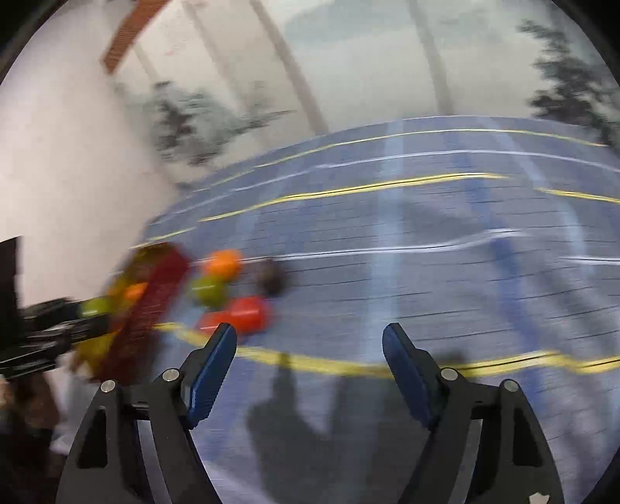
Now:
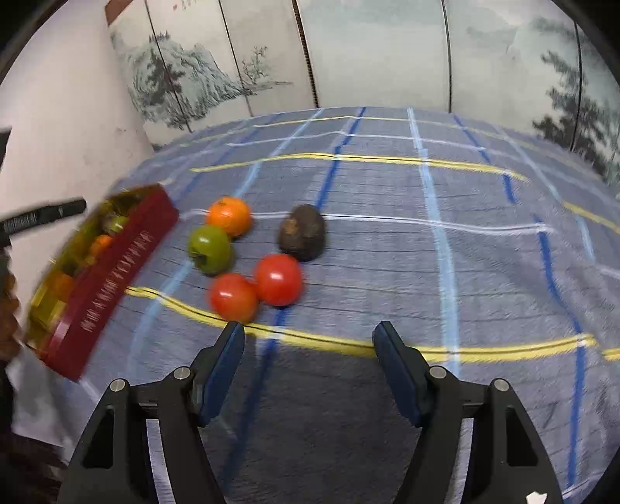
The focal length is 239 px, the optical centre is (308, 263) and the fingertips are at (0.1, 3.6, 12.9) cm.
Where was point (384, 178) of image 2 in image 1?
[353, 209]
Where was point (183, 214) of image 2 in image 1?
[191, 264]
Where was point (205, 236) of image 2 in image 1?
[204, 283]
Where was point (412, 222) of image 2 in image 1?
[368, 252]
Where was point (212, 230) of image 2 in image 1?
[209, 278]
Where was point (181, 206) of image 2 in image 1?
[191, 254]
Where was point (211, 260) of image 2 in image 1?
[209, 302]
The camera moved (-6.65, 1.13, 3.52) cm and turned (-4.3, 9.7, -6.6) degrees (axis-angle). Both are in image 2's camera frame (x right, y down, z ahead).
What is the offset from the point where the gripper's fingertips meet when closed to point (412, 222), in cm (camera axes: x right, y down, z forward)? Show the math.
In image 1: (368, 252)
Lens distortion: too large to triangulate
Depth ~ 17.9 cm
Right of the camera ~ 8.5 cm
Down from the camera ~ -3.3 cm
Offset = (right, down, depth) - fingertips = (8.5, -3.3, 17.9) - (0.1, 3.6, 12.9) = (8.4, -6.9, 5.0) cm
Would the fingertips close on that exact spot? no
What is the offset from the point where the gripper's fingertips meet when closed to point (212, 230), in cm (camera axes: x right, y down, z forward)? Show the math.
In image 1: (209, 278)
Lens distortion: too large to triangulate
Depth ~ 16.7 cm
Right of the camera ~ -7.1 cm
Down from the camera ~ -2.4 cm
Offset = (right, down, depth) - fingertips = (-7.1, -2.4, 16.7) - (0.1, 3.6, 12.9) = (-7.2, -6.0, 3.8) cm
Would the fingertips close on that exact spot? no
